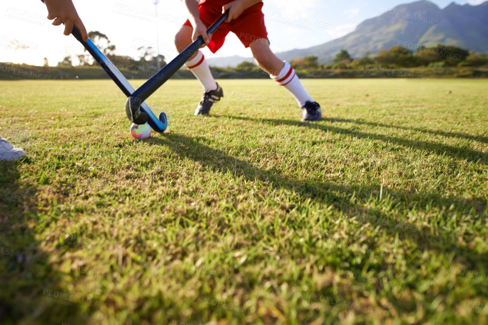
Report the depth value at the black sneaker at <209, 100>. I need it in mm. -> About 1858 millimetres.
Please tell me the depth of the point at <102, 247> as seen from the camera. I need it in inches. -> It's about 27.1 inches away.
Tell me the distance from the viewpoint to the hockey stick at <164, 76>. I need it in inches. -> Roughly 45.3 inches from the viewpoint.
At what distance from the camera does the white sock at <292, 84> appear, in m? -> 1.722 metres.
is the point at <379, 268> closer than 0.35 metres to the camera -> No
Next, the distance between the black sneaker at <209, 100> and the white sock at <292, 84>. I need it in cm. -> It's about 54.1 centimetres.
